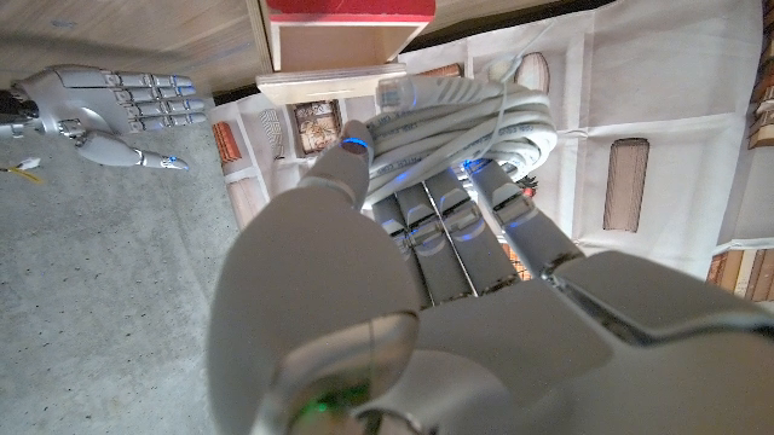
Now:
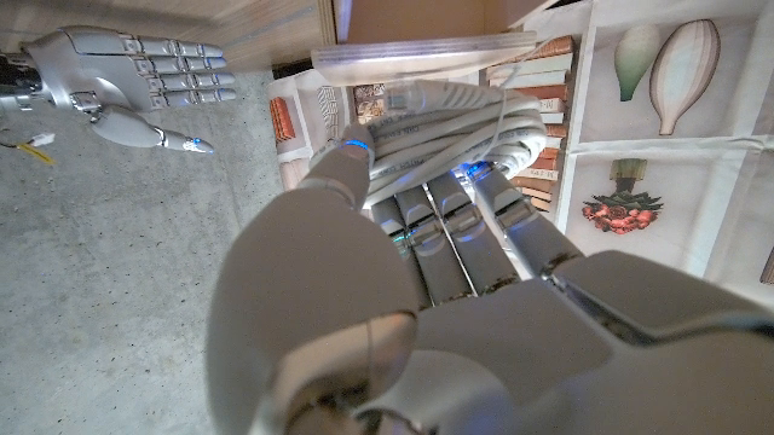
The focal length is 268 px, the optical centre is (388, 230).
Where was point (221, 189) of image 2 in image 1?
[166, 214]
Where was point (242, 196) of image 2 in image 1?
[188, 221]
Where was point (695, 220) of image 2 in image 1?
[558, 191]
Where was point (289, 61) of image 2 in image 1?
[229, 88]
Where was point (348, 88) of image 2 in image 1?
[289, 110]
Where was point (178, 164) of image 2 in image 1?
[116, 193]
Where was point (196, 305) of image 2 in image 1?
[143, 337]
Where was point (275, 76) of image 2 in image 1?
[216, 103]
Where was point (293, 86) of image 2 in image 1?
[236, 110]
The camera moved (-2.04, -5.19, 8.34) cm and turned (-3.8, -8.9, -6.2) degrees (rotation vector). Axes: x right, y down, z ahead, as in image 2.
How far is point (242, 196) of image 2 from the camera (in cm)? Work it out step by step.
In image 1: (188, 221)
Lens distortion: small
With the camera's turn undone = (188, 221) rotated by (3.8, 8.9, 6.2) degrees = (248, 187)
Disparity in y = 187 − 196 = -9 px, too small to triangulate
Estimated depth ≈ 93.2 cm
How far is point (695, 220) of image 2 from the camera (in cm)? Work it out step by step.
In image 1: (558, 191)
Lens distortion: small
With the camera's turn undone = (558, 191) rotated by (3.8, 8.9, 6.2) degrees = (631, 190)
Disparity in x = 631 − 695 = -64 px
Pixels from centre = 631 − 388 = 243 px
Depth = (focal length × move right − pixels from centre × move ahead) / disparity = (268 × (-2.04) − 243 × 8.34) / (-64) = (-546.72 − 2026.62) / (-64) = -2573.34 / (-64) = 40.2 cm
